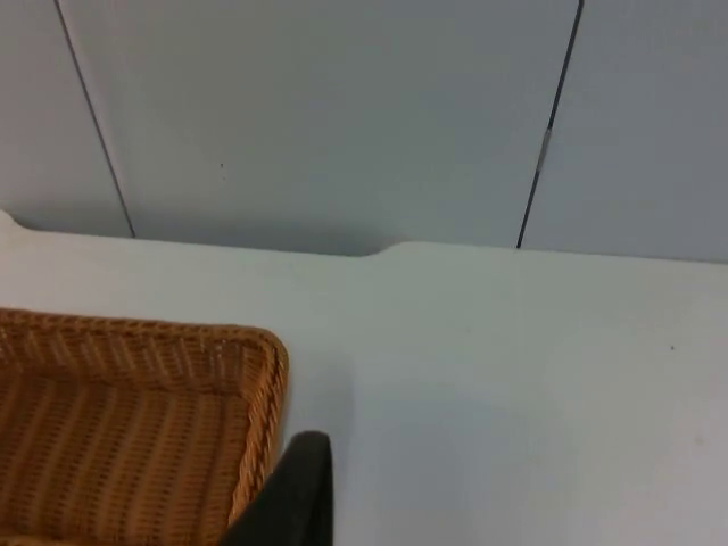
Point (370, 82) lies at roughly 567 mm from the camera.
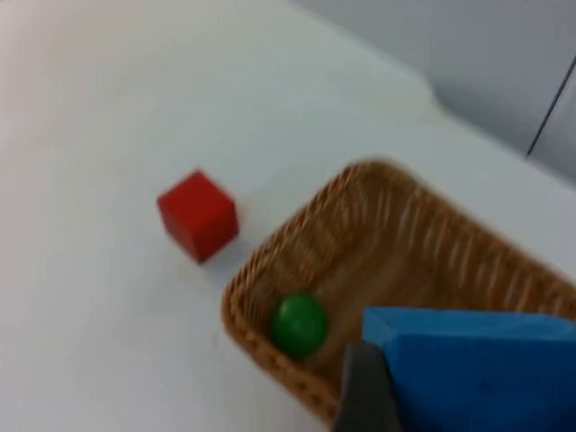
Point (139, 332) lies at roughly 434 mm from the camera.
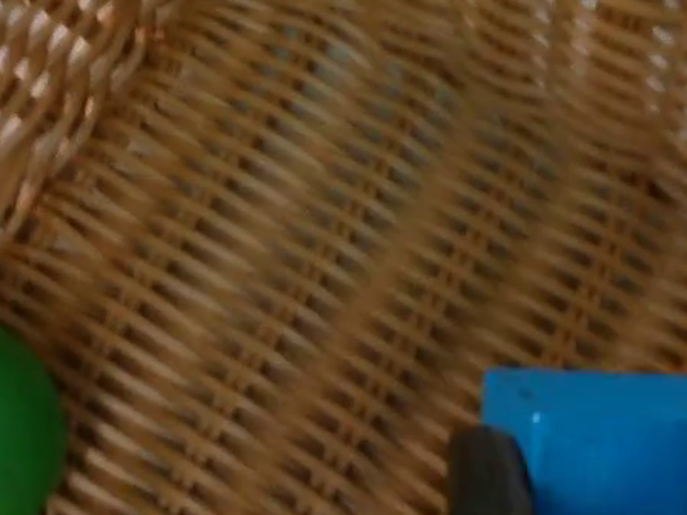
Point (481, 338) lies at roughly 194 mm from the camera.
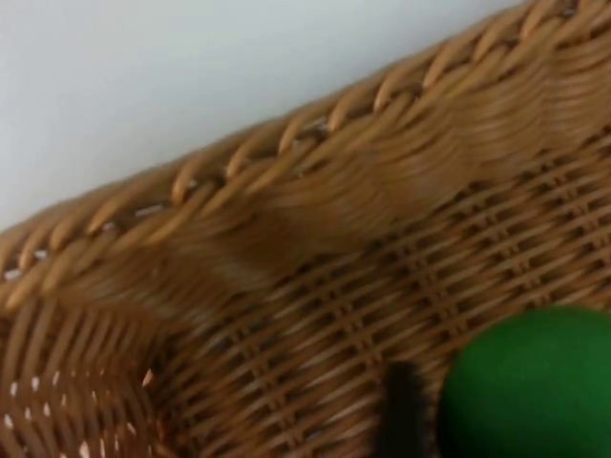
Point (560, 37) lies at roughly 168 mm from the camera.
